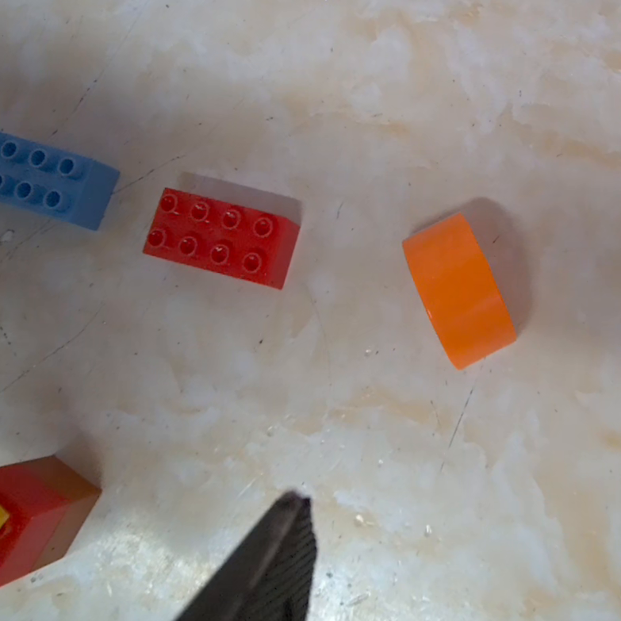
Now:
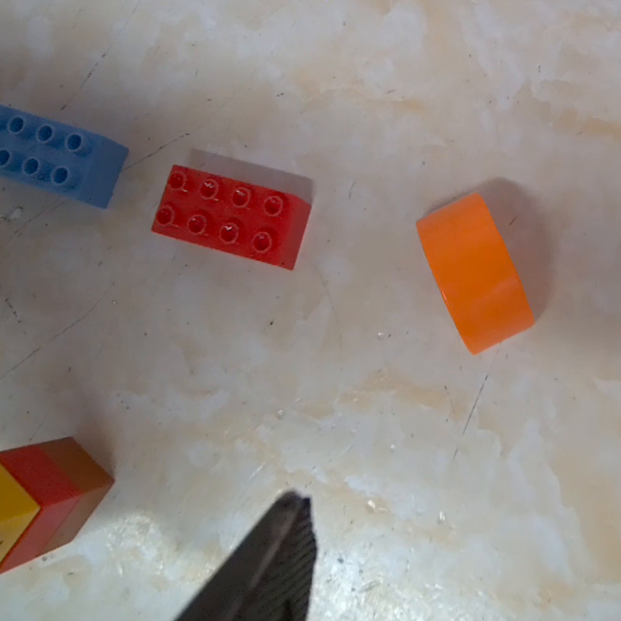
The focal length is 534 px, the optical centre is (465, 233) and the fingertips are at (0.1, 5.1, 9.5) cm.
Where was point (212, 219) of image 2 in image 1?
[203, 241]
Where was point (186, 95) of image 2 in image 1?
[177, 119]
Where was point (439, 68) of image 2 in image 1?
[424, 93]
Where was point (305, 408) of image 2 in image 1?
[294, 424]
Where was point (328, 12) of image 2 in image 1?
[316, 38]
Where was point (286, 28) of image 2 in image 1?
[275, 54]
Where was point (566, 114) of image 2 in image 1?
[546, 136]
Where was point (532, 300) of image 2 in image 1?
[514, 315]
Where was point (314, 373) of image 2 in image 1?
[303, 389]
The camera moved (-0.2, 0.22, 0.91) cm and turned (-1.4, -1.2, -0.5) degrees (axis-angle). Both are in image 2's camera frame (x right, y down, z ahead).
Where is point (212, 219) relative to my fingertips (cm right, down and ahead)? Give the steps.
In image 1: (203, 241)
Lens distortion: small
Without the rotation = (203, 241) rotated by (1.4, 1.2, 0.5) degrees = (217, 226)
Shift in y = 226 - 219 = 7 px, too small to triangulate
Estimated depth ≈ 25.1 cm
Right of the camera = (x - centre x) · depth / focal length = (212 - 465) · 25.1 / 534 = -11.9 cm
Down from the camera = (y - centre y) · depth / focal length = (219 - 233) · 25.1 / 534 = -0.7 cm
Offset = (right, down, depth) - fingertips = (-11.9, -0.7, 25.1) - (0.1, 5.1, 9.5) = (-12.0, -5.8, 15.6) cm
If I closed now, would that point be between the fingertips? no
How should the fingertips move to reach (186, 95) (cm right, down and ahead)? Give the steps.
In image 1: (177, 119)
Lens distortion: small
Without the rotation = (177, 119) rotated by (1.4, 1.2, 0.5) degrees = (191, 104)
Shift in y = 104 - 95 = 9 px, too small to triangulate
Estimated depth ≈ 28.4 cm
Right of the camera ≈ -14.9 cm
Down from the camera ≈ -6.9 cm
Offset = (right, down, depth) - fingertips = (-14.9, -6.9, 28.4) - (0.1, 5.1, 9.5) = (-15.0, -12.0, 18.9) cm
If I closed now, would that point be between the fingertips? no
